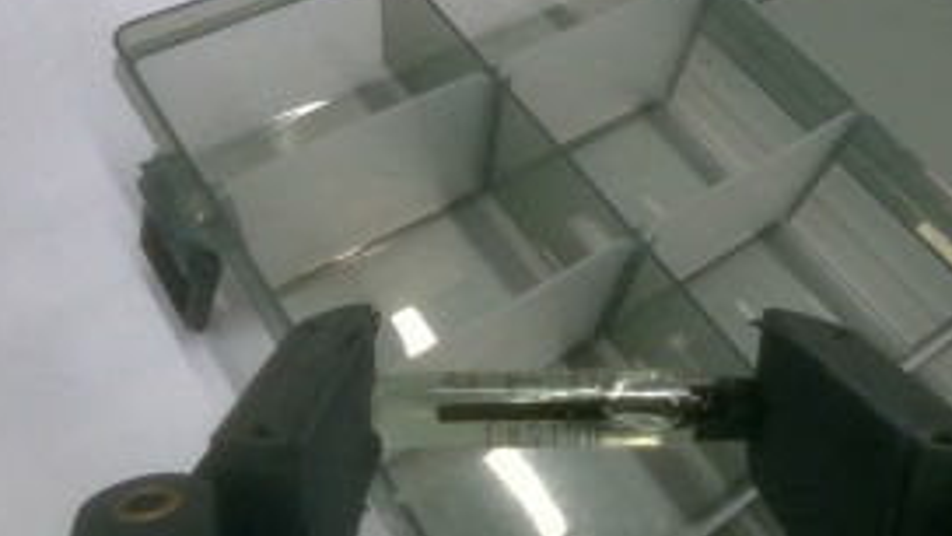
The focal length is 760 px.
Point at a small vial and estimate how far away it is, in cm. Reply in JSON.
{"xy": [572, 408], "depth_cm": 8.7}
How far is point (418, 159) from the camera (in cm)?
16.8
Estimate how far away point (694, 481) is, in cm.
16.5
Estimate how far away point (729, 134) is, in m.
0.213
